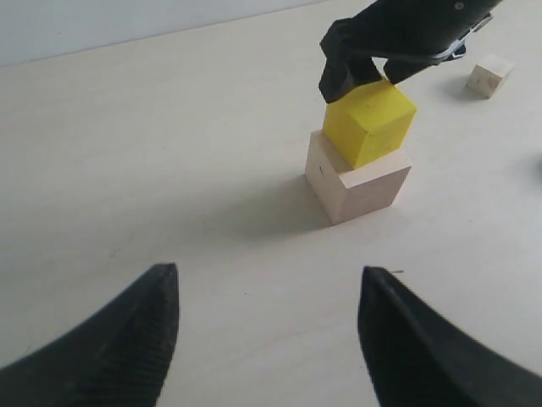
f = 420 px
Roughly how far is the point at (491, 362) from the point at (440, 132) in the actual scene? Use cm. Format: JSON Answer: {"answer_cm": 53.4}
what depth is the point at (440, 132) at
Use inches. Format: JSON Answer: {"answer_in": 22.1}
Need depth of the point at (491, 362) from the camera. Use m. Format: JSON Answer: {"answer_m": 0.073}
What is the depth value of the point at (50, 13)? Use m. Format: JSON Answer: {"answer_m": 0.578}
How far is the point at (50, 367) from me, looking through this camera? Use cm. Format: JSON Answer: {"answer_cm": 6.8}
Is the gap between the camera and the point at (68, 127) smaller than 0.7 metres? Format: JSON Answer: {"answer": true}
